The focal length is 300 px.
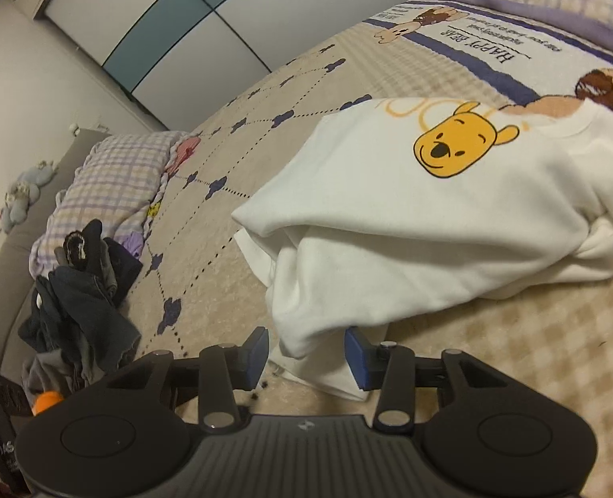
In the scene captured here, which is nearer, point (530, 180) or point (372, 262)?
point (530, 180)

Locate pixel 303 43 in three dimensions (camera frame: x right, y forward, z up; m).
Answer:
(-0.013, 1.304, 1.090)

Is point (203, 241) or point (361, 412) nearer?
point (361, 412)

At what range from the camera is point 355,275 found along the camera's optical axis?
15.4 cm

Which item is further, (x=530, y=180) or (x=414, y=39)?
(x=414, y=39)

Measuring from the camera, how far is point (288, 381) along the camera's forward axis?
21.2 cm

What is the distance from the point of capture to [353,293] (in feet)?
0.493

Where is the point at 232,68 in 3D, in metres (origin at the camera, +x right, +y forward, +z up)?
(-0.414, 1.416, 1.017)

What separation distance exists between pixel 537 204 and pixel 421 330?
107 mm

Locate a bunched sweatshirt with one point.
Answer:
(410, 238)

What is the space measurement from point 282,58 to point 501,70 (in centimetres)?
142.1

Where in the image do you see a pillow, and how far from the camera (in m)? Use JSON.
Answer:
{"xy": [115, 178], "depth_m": 0.798}

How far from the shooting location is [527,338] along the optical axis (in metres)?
0.130

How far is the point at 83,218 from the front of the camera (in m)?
0.691

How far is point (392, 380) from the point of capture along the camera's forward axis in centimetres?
7.2

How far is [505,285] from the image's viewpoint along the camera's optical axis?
0.452 feet

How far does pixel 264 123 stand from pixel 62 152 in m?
1.156

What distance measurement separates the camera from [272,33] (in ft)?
4.138

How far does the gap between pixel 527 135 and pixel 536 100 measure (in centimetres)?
18.2
